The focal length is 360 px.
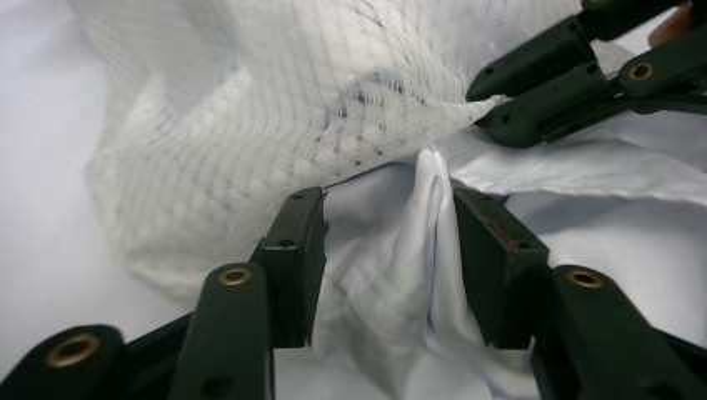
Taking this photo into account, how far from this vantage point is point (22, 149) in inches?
7.62

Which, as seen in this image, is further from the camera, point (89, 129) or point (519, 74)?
point (89, 129)

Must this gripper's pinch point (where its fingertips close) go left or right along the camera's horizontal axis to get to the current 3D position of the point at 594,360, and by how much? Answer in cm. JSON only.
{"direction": "right", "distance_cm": 2.3}

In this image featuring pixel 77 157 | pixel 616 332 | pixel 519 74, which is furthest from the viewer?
pixel 77 157

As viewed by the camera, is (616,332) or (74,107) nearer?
(616,332)

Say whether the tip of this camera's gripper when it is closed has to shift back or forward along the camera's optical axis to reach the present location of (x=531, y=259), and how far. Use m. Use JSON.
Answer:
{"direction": "back", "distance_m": 0.046}

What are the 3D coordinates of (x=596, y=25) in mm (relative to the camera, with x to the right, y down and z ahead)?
(91, -66, 135)

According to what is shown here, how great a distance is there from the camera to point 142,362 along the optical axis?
60mm

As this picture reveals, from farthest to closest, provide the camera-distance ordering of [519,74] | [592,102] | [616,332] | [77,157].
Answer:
[77,157], [519,74], [592,102], [616,332]

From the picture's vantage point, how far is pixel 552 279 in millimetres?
65

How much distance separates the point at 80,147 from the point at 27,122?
34mm

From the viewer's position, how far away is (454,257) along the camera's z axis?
0.092m

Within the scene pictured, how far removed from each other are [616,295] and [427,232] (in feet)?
0.146

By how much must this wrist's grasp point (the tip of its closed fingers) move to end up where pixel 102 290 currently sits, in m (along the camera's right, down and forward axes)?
(-0.130, 0.036, 0.058)

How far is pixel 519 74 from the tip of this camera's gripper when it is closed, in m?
0.091

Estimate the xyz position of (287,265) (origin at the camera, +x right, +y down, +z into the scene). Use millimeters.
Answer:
(-13, 13, 72)

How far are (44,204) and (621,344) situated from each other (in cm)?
23.8

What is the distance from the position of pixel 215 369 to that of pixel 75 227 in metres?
0.182

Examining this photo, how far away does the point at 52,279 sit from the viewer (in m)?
0.171

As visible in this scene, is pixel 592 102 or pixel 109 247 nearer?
pixel 592 102

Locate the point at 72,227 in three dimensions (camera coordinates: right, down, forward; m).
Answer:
(-0.142, 0.014, 0.181)

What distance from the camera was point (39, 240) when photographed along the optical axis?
177 millimetres

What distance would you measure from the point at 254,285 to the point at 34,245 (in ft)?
0.584

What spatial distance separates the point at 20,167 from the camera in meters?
0.190

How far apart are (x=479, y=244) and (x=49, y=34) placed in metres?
0.283

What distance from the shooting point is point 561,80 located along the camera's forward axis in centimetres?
12.5

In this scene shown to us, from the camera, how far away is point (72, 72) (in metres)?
0.215
